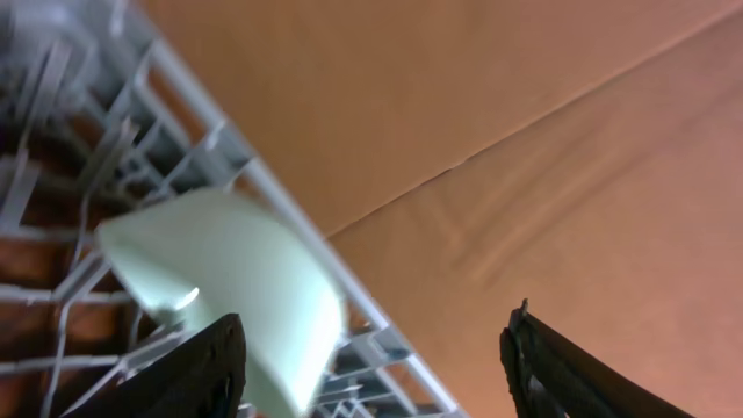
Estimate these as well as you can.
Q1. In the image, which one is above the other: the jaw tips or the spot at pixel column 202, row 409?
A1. the jaw tips

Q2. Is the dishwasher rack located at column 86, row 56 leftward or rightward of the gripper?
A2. left

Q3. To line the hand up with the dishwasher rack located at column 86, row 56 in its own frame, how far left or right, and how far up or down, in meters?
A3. left by 0.198 m, up by 0.059 m

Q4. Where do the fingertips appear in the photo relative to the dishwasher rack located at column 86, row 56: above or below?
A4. below

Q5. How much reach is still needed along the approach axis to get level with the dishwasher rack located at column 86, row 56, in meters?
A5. approx. 0.208 m

